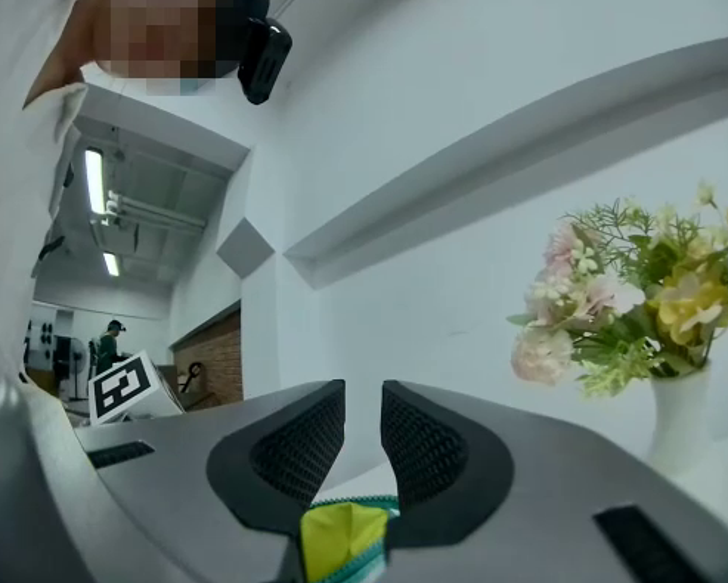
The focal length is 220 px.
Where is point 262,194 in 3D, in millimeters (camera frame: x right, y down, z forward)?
(-459, -431, 890)

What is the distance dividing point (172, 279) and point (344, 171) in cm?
436.5

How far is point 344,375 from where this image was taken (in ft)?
2.62

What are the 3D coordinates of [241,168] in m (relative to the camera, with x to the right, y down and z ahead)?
(-0.675, -0.660, 1.022)

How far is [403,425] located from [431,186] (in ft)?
2.17

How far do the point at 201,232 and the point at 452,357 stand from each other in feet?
10.26

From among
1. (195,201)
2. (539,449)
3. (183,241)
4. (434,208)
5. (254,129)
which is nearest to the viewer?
(539,449)

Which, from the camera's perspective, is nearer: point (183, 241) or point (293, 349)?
point (293, 349)

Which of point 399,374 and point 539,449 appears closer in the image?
point 539,449

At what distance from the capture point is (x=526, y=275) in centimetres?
46.7

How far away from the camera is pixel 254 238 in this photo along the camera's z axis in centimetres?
87.0

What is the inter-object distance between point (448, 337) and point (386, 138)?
24.59 inches

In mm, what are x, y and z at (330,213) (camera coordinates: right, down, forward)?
(-116, -264, 720)

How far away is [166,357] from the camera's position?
10.013 ft

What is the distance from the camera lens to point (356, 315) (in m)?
0.80

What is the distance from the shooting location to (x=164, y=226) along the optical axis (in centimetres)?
224.3

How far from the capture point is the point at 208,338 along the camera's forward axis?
1.96 metres

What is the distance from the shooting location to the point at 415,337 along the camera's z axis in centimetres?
64.3

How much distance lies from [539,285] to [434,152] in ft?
1.57

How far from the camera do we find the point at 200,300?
188.3 cm

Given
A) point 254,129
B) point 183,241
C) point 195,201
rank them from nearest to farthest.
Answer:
point 254,129, point 195,201, point 183,241

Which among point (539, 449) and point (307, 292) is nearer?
point (539, 449)

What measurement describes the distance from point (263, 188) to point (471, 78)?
2.977 feet
